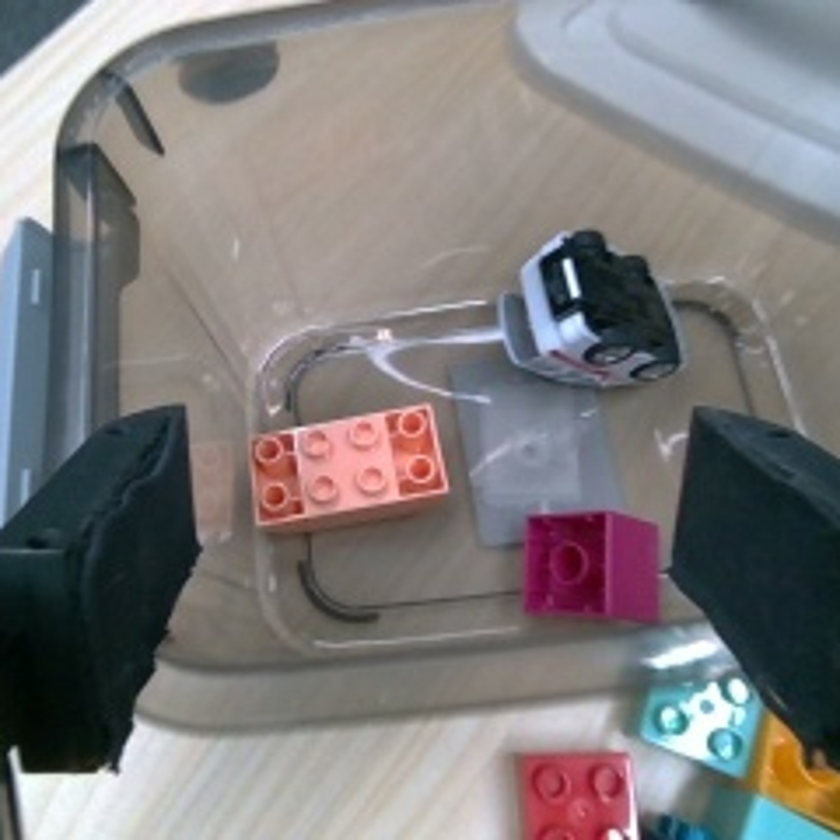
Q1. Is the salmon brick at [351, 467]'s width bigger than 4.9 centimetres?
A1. nope

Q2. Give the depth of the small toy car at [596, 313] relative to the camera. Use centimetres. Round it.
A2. 23 centimetres

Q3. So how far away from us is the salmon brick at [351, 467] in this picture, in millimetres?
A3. 252 millimetres

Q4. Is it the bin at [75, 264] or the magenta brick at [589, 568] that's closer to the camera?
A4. the bin

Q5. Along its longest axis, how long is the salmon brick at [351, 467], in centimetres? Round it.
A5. 6 centimetres

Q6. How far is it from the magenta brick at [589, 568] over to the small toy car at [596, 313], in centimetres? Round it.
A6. 8 centimetres

